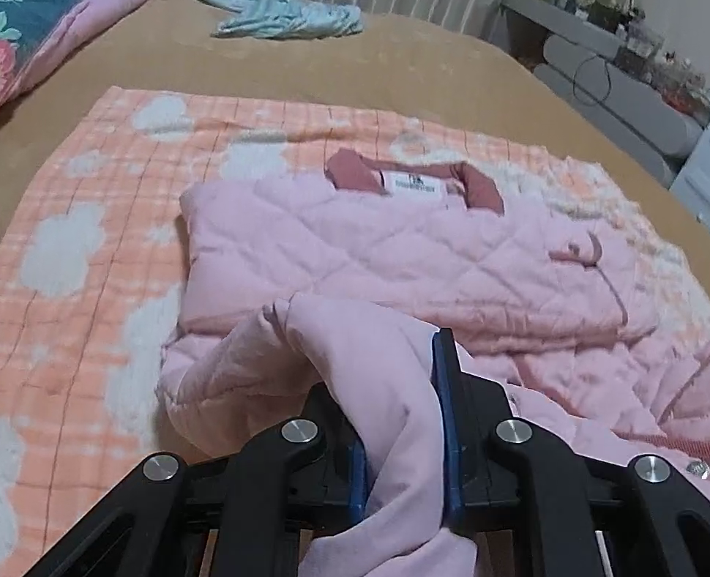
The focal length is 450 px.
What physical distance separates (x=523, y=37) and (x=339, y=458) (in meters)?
3.194

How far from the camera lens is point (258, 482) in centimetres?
7.1

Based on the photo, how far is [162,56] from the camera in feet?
2.596

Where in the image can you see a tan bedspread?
(405, 63)

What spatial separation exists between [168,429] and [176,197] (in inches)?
11.58

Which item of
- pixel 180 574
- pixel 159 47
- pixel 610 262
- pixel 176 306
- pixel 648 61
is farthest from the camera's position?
pixel 648 61

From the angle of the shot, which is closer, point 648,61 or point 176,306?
point 176,306

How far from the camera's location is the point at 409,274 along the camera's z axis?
372mm

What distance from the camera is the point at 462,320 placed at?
360mm

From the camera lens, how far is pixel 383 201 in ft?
1.473

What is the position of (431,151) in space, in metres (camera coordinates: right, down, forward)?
(0.123, -0.223, 0.702)

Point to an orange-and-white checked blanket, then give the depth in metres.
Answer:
(61, 239), 0.405 metres

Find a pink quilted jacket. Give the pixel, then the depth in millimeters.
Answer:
(405, 246), 397 millimeters

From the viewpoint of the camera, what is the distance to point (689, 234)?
2.476 ft

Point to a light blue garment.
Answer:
(288,15)

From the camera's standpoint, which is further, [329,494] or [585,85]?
[585,85]

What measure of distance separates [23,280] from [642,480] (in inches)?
18.84

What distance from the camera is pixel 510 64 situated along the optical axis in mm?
1444

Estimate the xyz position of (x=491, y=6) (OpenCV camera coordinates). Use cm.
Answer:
(88.0, -187.0, 247.4)

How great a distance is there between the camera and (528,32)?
246.7cm

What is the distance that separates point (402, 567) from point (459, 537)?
0.012 metres
